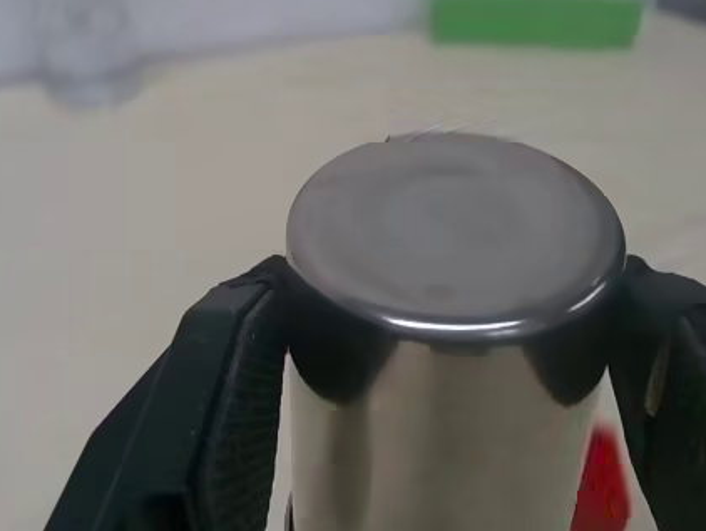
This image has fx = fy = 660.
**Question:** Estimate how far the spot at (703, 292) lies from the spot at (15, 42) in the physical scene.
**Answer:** 51.5cm.

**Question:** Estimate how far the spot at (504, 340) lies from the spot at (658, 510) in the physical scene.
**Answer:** 2.8cm.

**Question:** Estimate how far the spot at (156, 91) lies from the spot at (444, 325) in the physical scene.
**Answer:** 47.4cm.

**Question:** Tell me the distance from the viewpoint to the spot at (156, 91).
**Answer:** 50.2cm.

